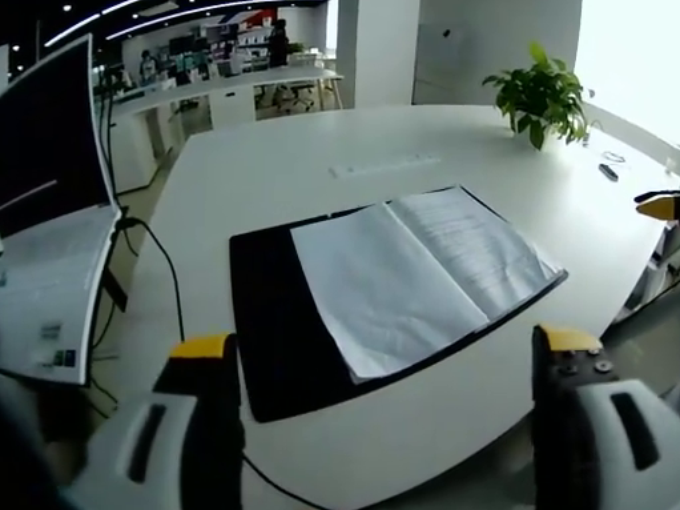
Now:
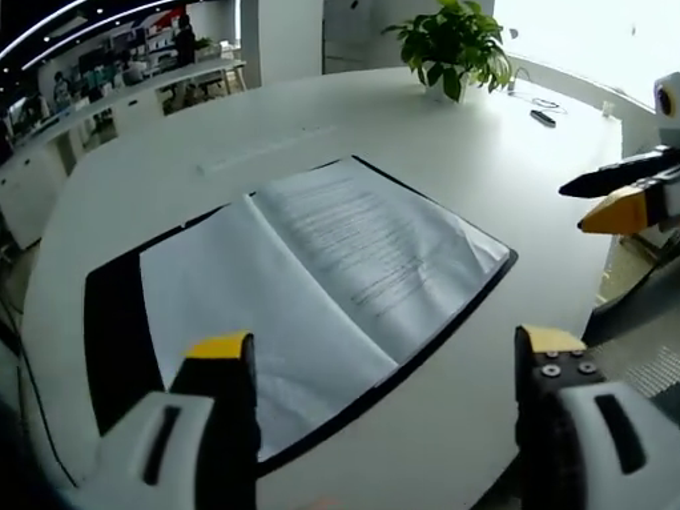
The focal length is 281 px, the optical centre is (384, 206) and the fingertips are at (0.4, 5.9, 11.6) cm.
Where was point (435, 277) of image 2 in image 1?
[515, 276]
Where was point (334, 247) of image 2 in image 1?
[453, 247]
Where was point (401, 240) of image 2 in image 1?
[495, 250]
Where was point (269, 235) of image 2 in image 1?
[406, 232]
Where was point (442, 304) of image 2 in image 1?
[518, 291]
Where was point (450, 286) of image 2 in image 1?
[524, 283]
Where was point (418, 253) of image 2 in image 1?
[505, 260]
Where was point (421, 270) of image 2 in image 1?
[506, 270]
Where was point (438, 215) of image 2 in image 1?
[520, 238]
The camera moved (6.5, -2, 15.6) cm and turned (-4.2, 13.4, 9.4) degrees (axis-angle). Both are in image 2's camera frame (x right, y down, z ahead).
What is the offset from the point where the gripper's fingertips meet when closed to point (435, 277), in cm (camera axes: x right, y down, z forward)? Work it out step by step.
In image 1: (515, 276)
Lens distortion: too large to triangulate
Depth ≈ 26.4 cm
Right of the camera ≈ 5.0 cm
Down from the camera ≈ 7.0 cm
From the fingertips = (right, down, depth) - fingertips = (5.0, 7.0, 26.4) - (0.4, 5.9, 11.6) = (4.6, 1.1, 14.8) cm
Between the fingers? no
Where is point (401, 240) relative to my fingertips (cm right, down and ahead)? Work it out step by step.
In image 1: (495, 250)
Lens distortion: too large to triangulate
Depth ≈ 30.6 cm
Right of the camera = (x - centre x) * depth / focal length = (401 - 384) * 30.6 / 281 = 1.9 cm
Down from the camera = (y - centre y) * depth / focal length = (240 - 206) * 30.6 / 281 = 3.7 cm
From the fingertips = (right, down, depth) - fingertips = (1.9, 3.7, 30.6) - (0.4, 5.9, 11.6) = (1.5, -2.2, 19.0) cm
Between the fingers? no
